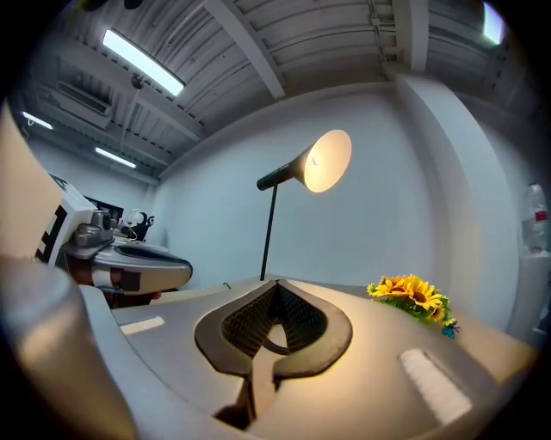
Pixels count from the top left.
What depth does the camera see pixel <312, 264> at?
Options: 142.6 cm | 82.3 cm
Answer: 82.3 cm
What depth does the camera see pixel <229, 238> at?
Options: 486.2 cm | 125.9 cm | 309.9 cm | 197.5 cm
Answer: 125.9 cm
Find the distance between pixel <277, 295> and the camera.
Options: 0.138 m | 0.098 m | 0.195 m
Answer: 0.098 m
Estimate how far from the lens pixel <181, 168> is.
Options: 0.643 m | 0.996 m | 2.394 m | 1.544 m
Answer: 2.394 m
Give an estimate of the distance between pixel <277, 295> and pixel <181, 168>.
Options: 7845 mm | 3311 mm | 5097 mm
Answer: 3311 mm
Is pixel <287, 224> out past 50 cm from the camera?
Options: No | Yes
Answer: Yes
